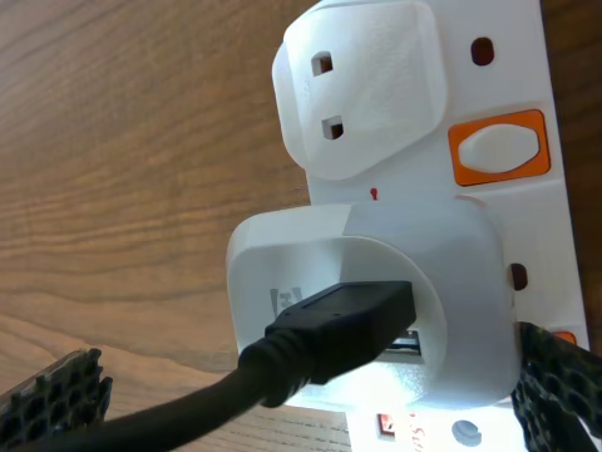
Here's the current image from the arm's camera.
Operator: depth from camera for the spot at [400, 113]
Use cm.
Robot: 10.4 cm
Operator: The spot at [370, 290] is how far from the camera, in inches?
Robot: 2.9 in
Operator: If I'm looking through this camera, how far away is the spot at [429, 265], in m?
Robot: 0.077 m
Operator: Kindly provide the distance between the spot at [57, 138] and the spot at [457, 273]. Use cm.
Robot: 23.5 cm
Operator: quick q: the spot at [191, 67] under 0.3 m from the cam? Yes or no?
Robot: yes
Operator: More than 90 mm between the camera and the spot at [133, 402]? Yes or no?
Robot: yes
